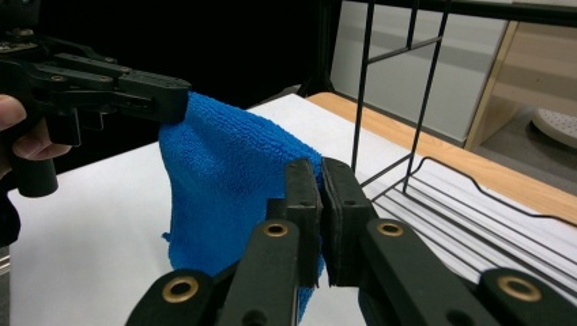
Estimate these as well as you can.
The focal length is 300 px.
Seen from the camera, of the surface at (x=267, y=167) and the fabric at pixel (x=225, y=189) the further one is the fabric at pixel (x=225, y=189).
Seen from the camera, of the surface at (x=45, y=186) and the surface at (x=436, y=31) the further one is the surface at (x=436, y=31).
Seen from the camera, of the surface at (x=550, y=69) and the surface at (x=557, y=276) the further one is the surface at (x=550, y=69).
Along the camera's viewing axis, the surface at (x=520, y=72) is 1153 mm out.
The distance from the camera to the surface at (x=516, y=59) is 1146 mm.
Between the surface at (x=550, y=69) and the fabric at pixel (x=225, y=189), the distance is 1398 mm.
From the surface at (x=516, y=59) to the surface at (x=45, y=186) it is 1481 mm.
